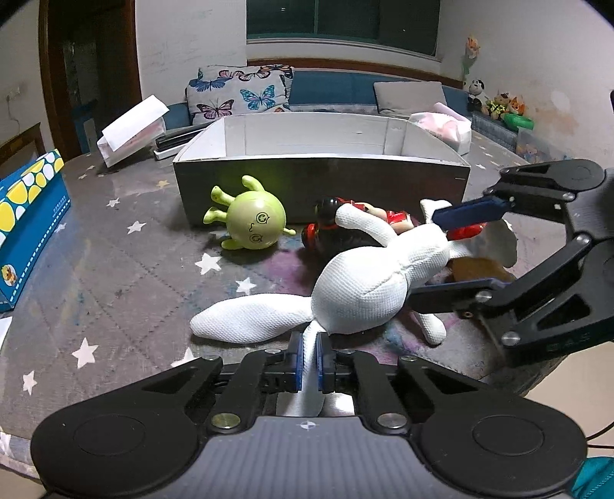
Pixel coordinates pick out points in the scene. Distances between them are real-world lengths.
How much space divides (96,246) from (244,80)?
5.400ft

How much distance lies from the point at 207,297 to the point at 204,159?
120mm

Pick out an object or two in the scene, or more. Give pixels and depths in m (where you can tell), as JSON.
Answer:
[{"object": "long white-lined box", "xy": [319, 180], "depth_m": 0.244}, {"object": "brown textured toy", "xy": [480, 269]}, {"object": "pink pack", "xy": [445, 129], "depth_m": 0.460}, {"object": "white tissue box", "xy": [131, 127], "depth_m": 0.383}, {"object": "round green toy", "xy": [255, 227], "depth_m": 0.216}, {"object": "white plush rabbit", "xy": [361, 292], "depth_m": 0.151}]

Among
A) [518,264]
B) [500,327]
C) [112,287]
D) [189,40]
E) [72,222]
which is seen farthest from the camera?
[189,40]

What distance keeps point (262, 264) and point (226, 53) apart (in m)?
2.089

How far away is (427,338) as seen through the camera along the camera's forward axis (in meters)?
0.182

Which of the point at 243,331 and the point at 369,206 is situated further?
the point at 369,206

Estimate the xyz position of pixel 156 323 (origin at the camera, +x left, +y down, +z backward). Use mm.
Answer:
(114, 40, -188)

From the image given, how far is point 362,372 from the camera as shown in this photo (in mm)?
88

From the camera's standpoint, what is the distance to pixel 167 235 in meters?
0.265

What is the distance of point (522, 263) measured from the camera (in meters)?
0.250

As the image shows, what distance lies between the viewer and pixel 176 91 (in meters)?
1.605

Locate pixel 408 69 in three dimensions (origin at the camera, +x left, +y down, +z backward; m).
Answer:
(-0.945, -1.914, -2.110)

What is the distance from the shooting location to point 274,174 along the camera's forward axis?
0.773ft

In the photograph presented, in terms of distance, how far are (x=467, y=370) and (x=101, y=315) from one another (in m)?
0.284

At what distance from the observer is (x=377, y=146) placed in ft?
1.329

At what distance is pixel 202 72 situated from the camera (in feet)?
4.707

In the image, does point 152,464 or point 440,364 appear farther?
point 440,364
